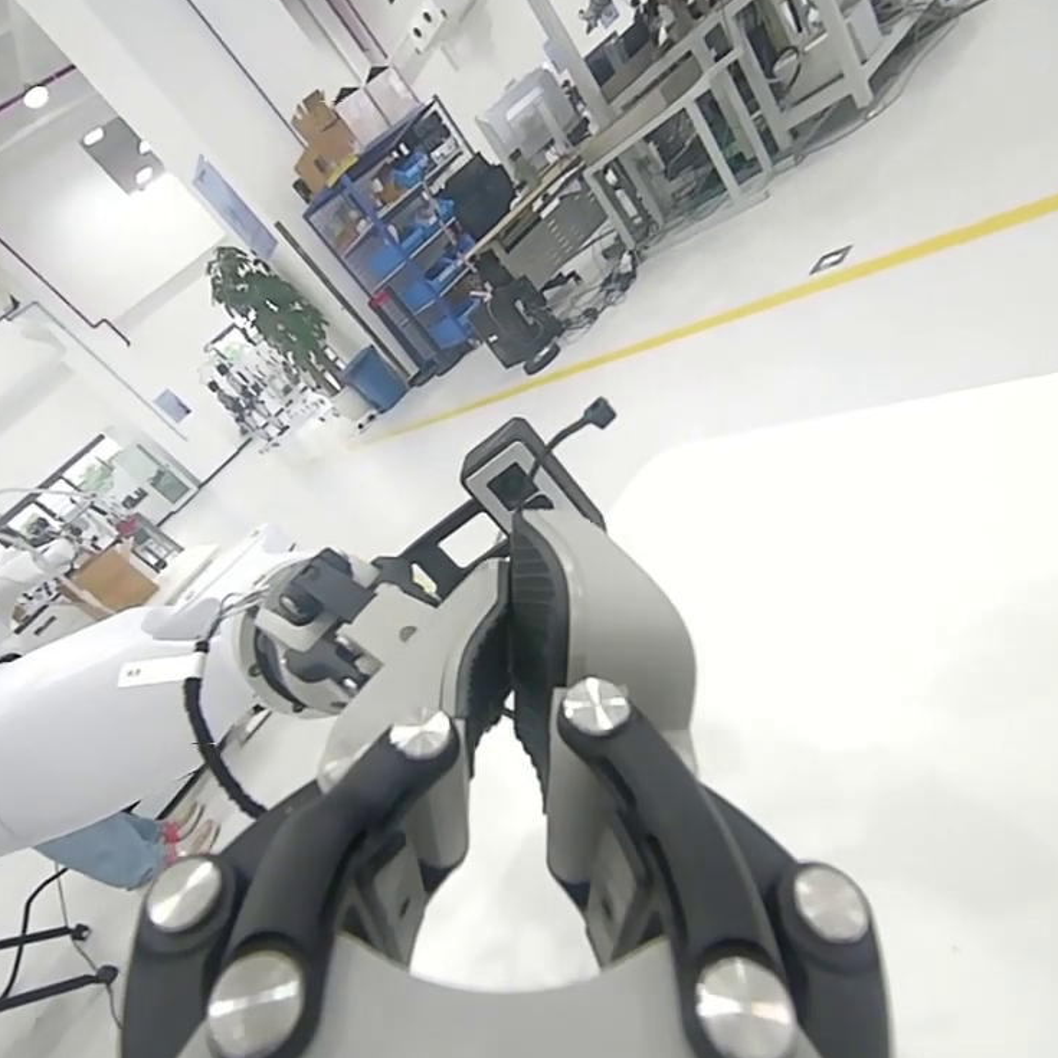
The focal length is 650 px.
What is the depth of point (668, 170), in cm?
395.0
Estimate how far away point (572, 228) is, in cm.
400.3
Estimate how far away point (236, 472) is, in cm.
639.0
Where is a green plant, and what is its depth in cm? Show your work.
Location: (243, 284)
Endpoints: (212, 258), (336, 367)
Size in pixels = √((336 − 212)² + (367 − 258)²) = 165 px
Actual size ≈ 132.9 cm
Depth = focal length × actual size / size in pixels = 650 × 132.9 / 165 = 523.5 cm
